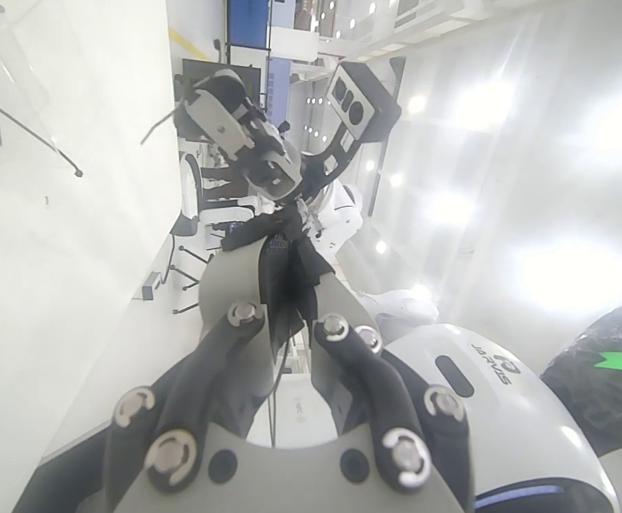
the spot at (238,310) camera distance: 0.093 meters
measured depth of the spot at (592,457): 0.398 meters
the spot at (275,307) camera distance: 0.115 meters
